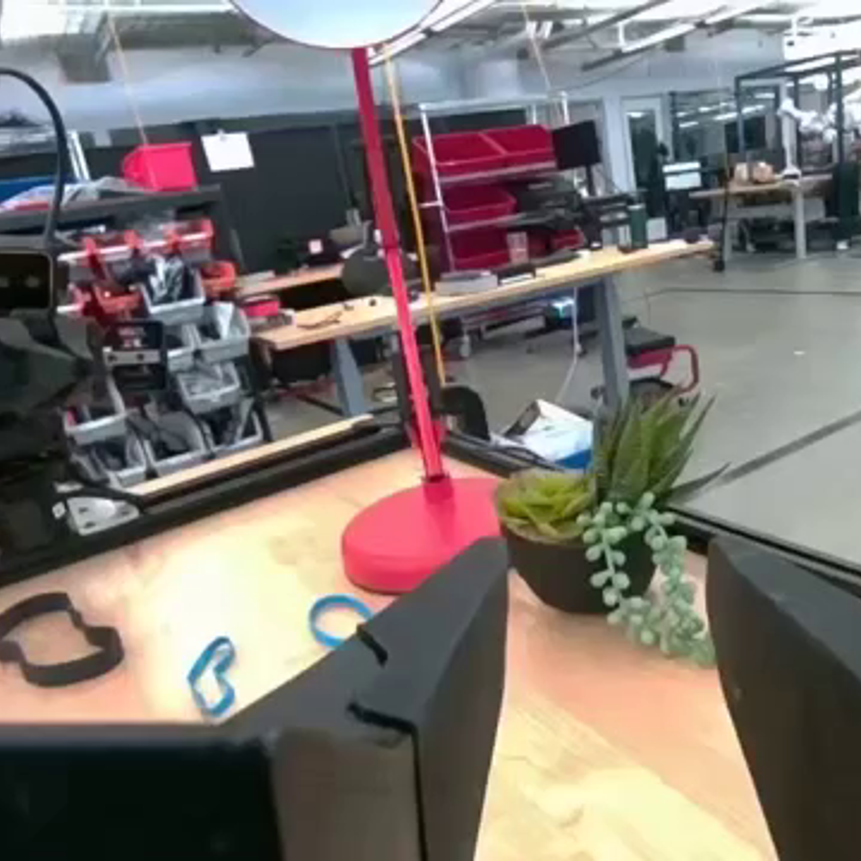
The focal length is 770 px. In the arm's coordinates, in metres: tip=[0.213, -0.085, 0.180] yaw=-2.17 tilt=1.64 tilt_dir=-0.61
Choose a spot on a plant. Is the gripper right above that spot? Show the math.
Plant: at (646, 434)
Going straight down, the gripper lands: below the image
Error right in the image ≈ 0.042 m
Error up in the image ≈ 0.322 m
Image right, in the arm's axes = (cos(yaw), sin(yaw)) = (cos(-2.17), sin(-2.17)) = (-0.564, -0.826)
Image up, in the arm's axes = (-sin(yaw), cos(yaw)) = (0.826, -0.564)
Move = error right × image right + error up × image up = 0.042 × (-0.564, -0.826) + 0.322 × (0.826, -0.564) = (0.242, -0.216) m
Goal = tip + move = (0.213, -0.085) + (0.242, -0.216) = (0.455, -0.301) m
Distance to move = √(0.242² + (-0.216)²) = 0.324 m
Lined up (within 0.02 m)? 0.324 ≥ 0.02, so no
